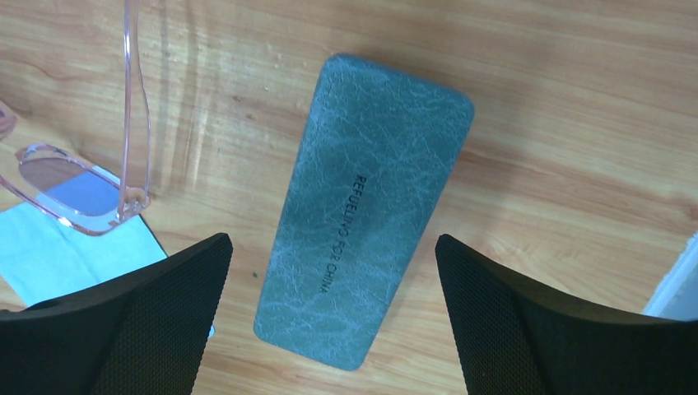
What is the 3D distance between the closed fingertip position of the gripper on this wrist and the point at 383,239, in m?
0.029

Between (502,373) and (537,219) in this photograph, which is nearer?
(502,373)

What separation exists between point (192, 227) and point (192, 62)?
0.098 m

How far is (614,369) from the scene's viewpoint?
0.054 meters

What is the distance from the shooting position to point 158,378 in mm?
94

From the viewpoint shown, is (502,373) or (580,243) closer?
(502,373)

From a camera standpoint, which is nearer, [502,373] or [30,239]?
[502,373]

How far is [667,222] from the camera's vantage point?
7.07 inches

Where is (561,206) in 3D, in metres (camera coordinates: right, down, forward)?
(0.113, 0.006, 0.184)

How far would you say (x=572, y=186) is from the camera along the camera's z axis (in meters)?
0.179

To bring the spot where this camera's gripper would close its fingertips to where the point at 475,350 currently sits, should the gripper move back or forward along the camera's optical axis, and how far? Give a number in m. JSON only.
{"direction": "back", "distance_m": 0.043}

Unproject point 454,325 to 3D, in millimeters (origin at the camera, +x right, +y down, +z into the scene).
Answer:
(39, 46, 126)

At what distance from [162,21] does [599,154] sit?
22.7cm

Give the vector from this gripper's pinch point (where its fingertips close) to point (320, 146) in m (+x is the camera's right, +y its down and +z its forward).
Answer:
(-0.005, -0.041, 0.004)

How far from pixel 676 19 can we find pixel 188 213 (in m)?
0.260

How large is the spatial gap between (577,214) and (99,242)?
11.43 inches

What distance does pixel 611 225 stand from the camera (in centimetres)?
18.4

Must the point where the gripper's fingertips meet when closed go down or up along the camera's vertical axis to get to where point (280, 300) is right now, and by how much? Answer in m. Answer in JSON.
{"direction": "down", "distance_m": 0.036}

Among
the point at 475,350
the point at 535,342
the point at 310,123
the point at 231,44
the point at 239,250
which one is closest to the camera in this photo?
the point at 535,342

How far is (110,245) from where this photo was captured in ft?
0.764

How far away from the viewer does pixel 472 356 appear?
10.8cm

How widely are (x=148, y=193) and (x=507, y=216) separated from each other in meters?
0.208

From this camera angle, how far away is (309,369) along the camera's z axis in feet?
0.823

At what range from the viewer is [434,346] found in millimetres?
229

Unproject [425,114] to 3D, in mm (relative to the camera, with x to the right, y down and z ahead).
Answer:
(32, -33, 143)

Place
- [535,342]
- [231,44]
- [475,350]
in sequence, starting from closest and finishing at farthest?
[535,342]
[475,350]
[231,44]

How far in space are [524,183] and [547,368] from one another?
132mm
